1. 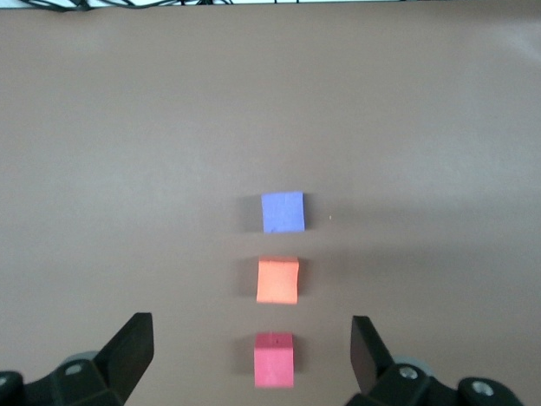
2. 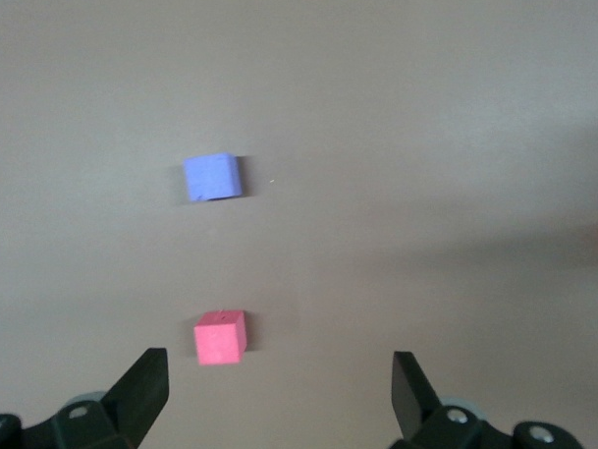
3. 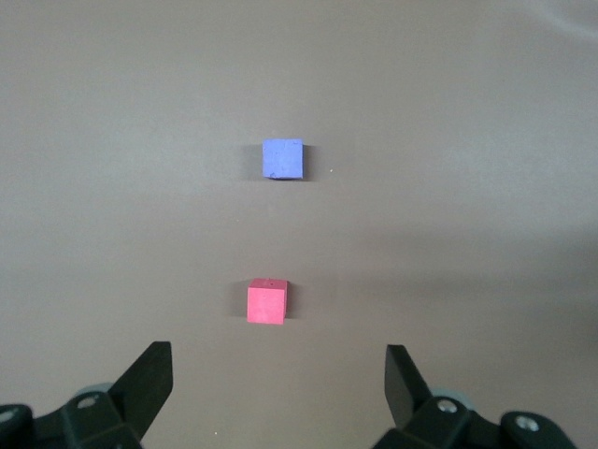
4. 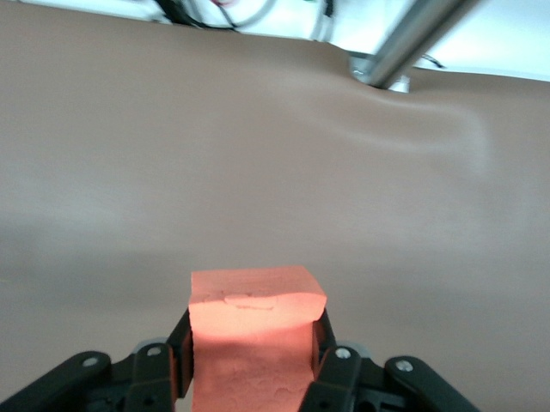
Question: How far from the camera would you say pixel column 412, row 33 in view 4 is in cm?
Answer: 33.6 cm

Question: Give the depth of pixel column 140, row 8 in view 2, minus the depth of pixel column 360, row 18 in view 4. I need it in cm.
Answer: 11.5 cm

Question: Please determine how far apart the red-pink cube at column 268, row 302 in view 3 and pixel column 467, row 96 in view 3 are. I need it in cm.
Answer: 47.7 cm

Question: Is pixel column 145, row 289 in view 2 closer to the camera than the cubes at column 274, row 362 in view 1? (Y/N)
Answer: N

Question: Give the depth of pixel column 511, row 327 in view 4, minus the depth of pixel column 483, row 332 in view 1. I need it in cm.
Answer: -10.3 cm

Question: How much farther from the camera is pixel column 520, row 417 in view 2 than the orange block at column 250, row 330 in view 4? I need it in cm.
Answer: 45.8 cm

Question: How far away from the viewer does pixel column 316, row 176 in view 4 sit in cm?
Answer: 44.7 cm

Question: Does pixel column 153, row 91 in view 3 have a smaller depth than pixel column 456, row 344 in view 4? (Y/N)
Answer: N

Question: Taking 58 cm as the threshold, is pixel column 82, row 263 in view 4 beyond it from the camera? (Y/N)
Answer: N

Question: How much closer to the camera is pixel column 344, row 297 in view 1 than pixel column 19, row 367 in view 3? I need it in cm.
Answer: 10.9 cm

